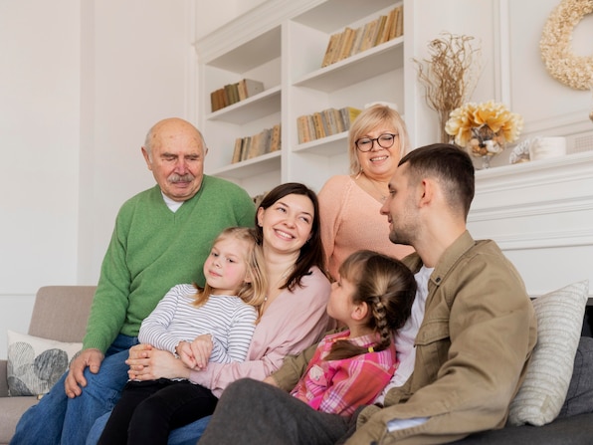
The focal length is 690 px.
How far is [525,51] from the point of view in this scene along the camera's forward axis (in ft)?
11.6

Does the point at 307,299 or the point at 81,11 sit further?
the point at 81,11

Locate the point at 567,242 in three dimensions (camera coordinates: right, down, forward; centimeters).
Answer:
(110, 8, 283)

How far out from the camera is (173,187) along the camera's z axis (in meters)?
2.56

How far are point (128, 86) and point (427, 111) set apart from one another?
2.38m

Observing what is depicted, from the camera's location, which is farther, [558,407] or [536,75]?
[536,75]

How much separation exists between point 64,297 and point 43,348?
1.00 ft

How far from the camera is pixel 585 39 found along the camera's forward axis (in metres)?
3.28

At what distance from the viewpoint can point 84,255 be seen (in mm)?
4842

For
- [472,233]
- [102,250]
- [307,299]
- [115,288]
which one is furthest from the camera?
[102,250]

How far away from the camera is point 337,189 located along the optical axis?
2.43m

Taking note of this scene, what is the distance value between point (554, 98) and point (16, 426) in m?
2.78

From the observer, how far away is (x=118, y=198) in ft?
16.1

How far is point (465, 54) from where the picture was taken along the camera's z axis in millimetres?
3708

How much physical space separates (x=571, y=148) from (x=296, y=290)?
1.73 m

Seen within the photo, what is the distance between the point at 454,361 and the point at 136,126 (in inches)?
163

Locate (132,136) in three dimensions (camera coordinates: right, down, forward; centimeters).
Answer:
(-119, -62, 503)

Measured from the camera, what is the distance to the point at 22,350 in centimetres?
307

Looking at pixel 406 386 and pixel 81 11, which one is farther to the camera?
pixel 81 11

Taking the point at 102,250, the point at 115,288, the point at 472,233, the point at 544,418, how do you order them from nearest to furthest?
the point at 544,418, the point at 115,288, the point at 472,233, the point at 102,250

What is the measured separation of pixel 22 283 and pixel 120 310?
8.21 ft

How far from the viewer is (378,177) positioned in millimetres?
2455

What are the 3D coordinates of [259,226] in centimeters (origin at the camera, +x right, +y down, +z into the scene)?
(-13, 1, 235)
